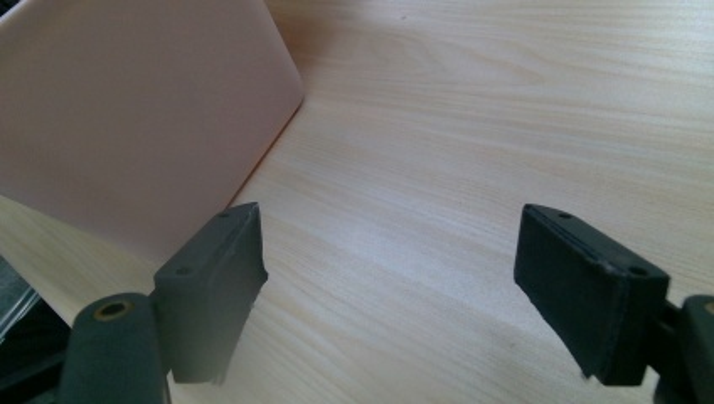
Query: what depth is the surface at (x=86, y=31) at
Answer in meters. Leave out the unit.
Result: 0.131
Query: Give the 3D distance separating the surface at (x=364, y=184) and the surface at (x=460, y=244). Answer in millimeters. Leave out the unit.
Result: 63
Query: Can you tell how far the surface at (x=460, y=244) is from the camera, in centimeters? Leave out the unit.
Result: 17.4
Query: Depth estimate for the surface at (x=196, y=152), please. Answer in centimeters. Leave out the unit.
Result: 18.8
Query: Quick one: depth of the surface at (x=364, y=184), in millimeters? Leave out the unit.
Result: 207
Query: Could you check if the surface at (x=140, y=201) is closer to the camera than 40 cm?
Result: Yes.
